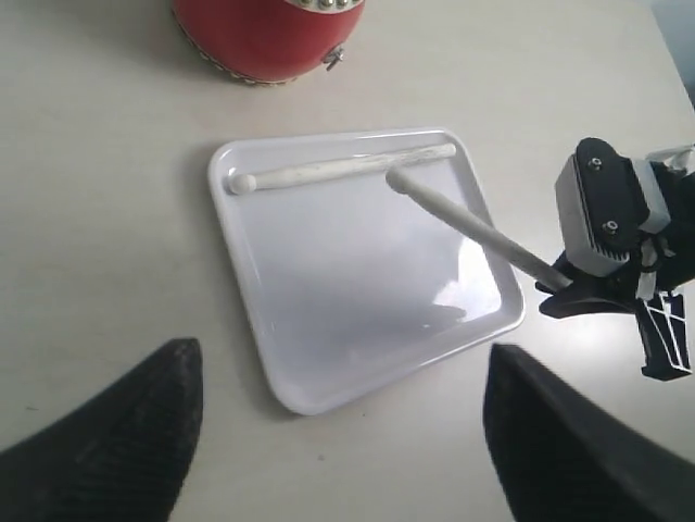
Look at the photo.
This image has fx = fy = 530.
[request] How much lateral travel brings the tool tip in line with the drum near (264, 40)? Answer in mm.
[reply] I need to move sideways to line up with the drum near (264, 40), and the move is 56 mm to the left.
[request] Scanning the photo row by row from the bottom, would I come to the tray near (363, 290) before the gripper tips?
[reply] No.
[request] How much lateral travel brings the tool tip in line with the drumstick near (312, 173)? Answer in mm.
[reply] I need to move sideways to line up with the drumstick near (312, 173), and the move is 28 mm to the left.
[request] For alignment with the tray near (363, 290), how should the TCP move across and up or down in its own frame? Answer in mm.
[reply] The alignment correction needed for the tray near (363, 290) in the tool frame is 11 mm to the right and 109 mm down.
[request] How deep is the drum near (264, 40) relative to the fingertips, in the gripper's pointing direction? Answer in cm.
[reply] Moving straight along its axis, the tool tip reaches the level of the drum near (264, 40) after 28.1 cm.
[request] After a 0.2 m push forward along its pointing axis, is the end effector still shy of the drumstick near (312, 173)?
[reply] Yes
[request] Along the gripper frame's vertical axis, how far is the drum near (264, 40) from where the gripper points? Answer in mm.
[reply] The up/down offset of the drum near (264, 40) from the tool axis, in the end effector's frame, is 69 mm up.
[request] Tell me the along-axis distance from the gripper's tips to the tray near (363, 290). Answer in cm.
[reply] The approach-axis offset between the TCP and the tray near (363, 290) is 26.6 cm.
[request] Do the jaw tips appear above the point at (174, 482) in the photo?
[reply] Yes.
